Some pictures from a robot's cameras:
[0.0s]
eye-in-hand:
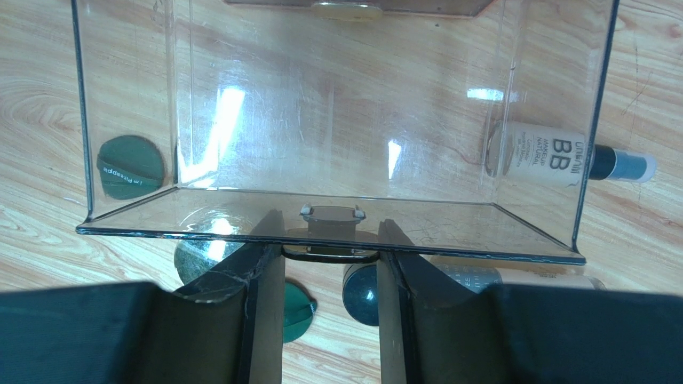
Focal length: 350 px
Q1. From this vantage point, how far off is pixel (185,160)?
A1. It's 25.3 centimeters away.

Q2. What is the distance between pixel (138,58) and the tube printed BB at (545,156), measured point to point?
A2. The distance is about 27.8 centimeters.

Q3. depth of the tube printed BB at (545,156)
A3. I'd estimate 20.5 centimeters.

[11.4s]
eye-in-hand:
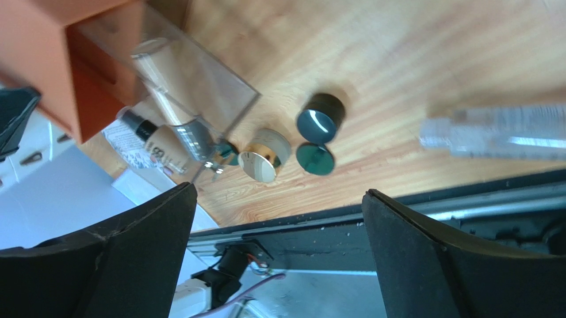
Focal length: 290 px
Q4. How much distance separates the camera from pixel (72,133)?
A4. It's about 29.5 centimeters away.

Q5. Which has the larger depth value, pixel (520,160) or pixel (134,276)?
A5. Pixel (520,160), by depth.

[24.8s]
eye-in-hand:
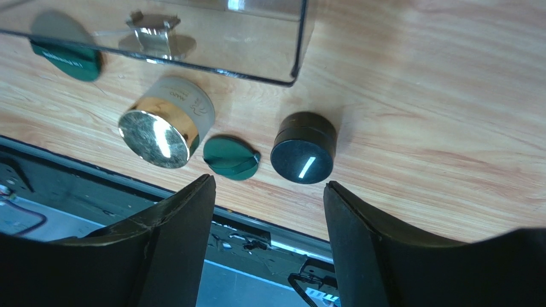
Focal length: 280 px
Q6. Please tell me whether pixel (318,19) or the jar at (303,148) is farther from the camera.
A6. That would be the jar at (303,148).

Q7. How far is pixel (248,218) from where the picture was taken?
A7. 33.1 centimeters.

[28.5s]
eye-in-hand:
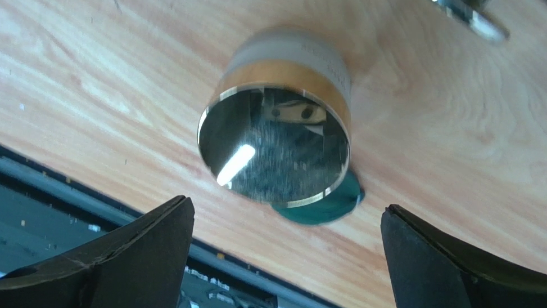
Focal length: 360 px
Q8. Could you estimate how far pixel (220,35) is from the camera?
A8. Depth: 15.4 centimeters.

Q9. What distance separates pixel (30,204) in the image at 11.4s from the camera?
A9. It's roughly 73.8 centimeters from the lens.

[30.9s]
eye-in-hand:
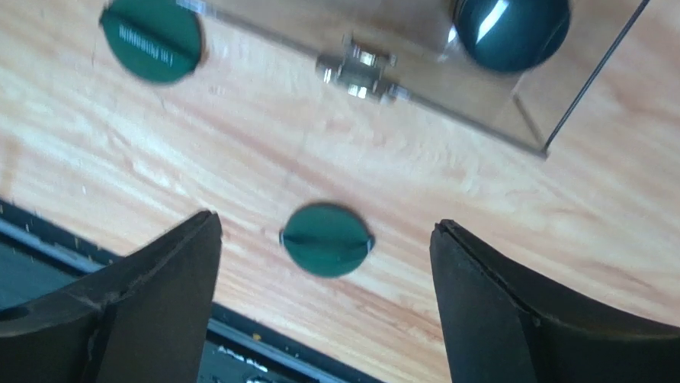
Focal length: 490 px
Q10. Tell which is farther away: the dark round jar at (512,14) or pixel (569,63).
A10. The more distant is pixel (569,63).

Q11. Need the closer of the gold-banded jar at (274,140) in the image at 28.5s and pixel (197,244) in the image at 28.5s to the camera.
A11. The gold-banded jar at (274,140) in the image at 28.5s is closest.

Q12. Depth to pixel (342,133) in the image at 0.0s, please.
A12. I'd say 24.3 centimeters.

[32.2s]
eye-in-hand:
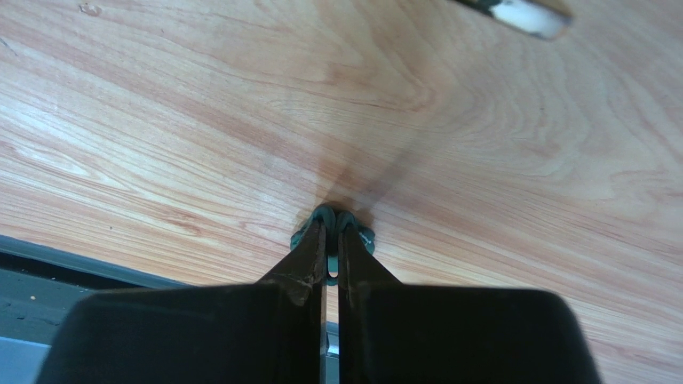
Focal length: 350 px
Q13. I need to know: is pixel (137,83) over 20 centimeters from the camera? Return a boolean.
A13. False

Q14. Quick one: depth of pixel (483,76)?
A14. The camera is 10.0 centimeters from pixel (483,76).

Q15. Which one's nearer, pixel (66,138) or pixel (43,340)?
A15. Closer: pixel (66,138)

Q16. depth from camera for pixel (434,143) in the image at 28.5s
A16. The camera is 17.3 centimeters from pixel (434,143) in the image at 28.5s.

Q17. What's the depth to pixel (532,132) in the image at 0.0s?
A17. About 20.8 centimeters.

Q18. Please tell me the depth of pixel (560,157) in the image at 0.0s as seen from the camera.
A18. Maybe 20.4 centimeters.

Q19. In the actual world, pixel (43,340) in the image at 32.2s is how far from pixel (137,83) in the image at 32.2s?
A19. My estimate is 28.2 centimeters.

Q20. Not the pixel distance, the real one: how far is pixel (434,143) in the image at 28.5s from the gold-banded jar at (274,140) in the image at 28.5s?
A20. Roughly 9.1 centimeters.

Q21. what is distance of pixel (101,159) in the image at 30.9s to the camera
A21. Around 29.8 centimeters.

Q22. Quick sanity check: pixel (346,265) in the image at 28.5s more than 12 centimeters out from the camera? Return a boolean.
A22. True

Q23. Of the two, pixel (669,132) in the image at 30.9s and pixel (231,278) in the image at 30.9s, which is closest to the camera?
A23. Looks like pixel (669,132) in the image at 30.9s.

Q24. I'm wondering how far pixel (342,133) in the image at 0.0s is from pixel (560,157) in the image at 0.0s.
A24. Best guess: 13.6 centimeters.

